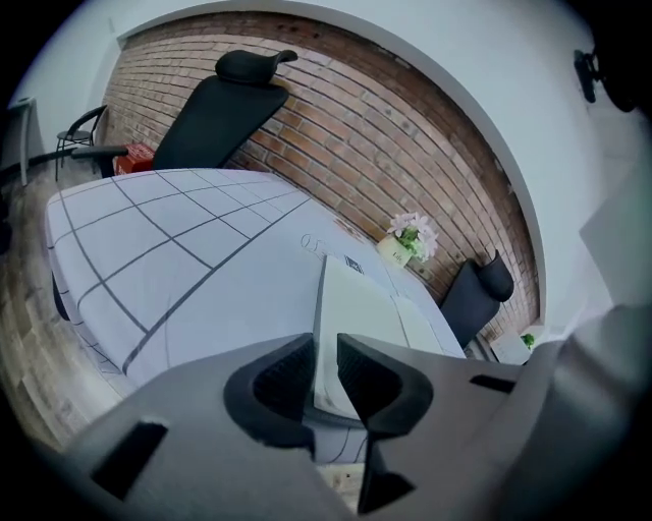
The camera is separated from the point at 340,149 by 50.6 centimeters.
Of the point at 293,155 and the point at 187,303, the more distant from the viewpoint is the point at 293,155.
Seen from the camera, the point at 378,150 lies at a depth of 49.2 centimeters.
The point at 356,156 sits 51.2 centimeters from the camera.
